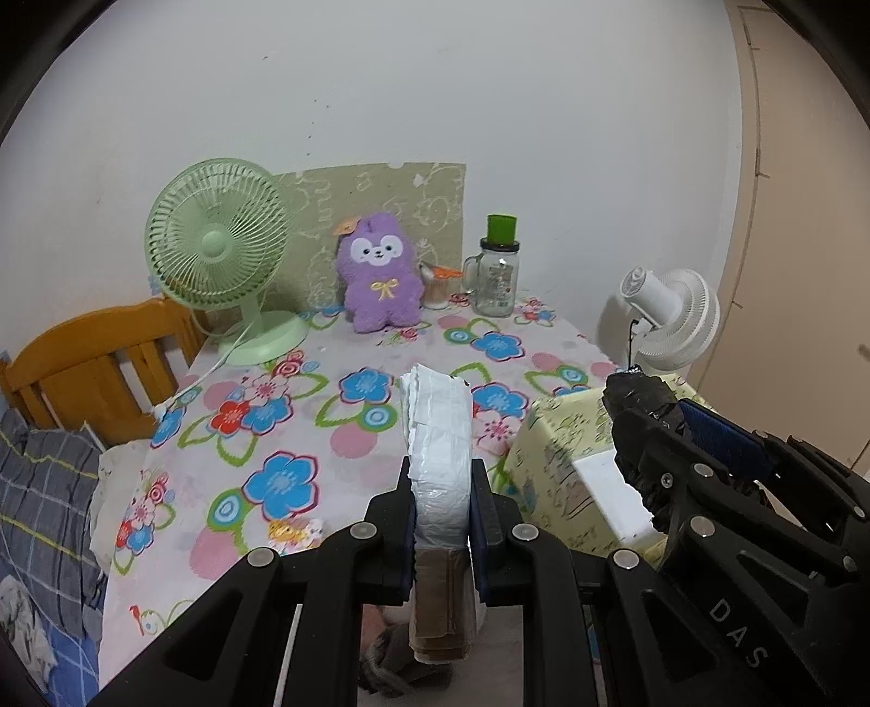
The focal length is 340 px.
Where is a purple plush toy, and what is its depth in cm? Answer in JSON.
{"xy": [376, 264], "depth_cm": 52.9}
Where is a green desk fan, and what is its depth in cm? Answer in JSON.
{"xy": [216, 234], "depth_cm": 31.9}
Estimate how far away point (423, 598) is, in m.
0.081
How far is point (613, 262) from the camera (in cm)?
78.2
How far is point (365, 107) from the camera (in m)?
0.448
